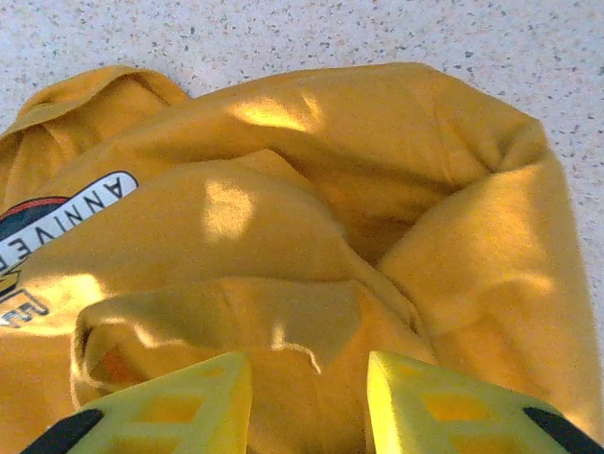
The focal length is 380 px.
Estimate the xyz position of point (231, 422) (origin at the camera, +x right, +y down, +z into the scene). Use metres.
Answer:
(-0.014, 0.038, 0.073)

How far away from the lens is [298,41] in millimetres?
229

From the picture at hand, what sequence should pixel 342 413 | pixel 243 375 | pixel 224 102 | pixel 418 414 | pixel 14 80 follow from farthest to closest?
pixel 14 80
pixel 224 102
pixel 342 413
pixel 243 375
pixel 418 414

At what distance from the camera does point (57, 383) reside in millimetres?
207

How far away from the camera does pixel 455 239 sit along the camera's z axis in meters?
0.12

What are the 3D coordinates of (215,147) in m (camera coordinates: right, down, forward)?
(-0.043, -0.040, 0.187)

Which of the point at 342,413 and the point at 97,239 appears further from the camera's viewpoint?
the point at 97,239

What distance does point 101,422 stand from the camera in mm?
60

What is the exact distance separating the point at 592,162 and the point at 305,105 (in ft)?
0.55

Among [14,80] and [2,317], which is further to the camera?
[14,80]

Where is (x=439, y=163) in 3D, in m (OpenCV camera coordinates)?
(0.049, -0.022, 0.132)

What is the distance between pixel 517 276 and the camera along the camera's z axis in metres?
0.12

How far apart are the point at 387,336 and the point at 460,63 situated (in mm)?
168

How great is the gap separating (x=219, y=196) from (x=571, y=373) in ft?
0.51

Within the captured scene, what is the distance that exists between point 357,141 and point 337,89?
0.90 inches

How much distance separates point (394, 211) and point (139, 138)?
13.8 cm

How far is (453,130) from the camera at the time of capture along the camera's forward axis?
0.13 m

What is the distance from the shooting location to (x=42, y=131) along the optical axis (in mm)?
236

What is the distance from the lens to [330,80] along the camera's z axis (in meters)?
0.15

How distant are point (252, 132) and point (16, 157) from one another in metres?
0.17

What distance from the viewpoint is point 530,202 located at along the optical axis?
0.376 feet

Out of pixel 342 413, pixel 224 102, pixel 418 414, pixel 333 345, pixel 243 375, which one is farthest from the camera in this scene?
pixel 224 102

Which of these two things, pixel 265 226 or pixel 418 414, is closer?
pixel 418 414
